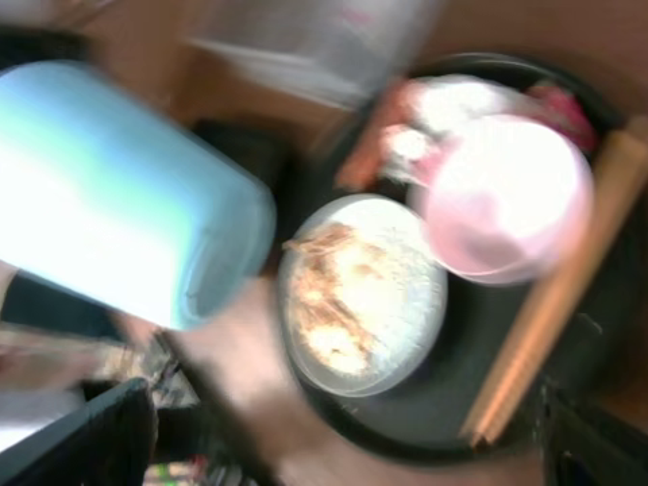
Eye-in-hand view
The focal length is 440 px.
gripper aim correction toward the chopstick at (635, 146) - 0.191 m right; 0.010 m up
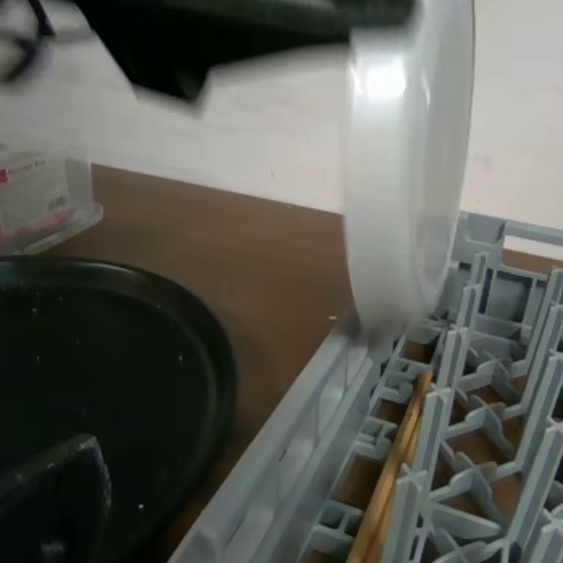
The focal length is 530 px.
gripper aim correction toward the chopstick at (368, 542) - 0.007 m right; 0.147 m down
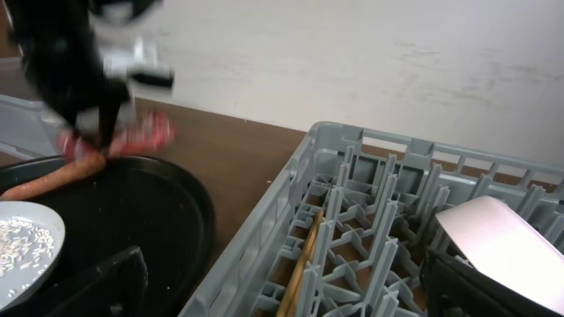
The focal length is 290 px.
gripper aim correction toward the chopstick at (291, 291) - 0.010 m right; 0.146 m down
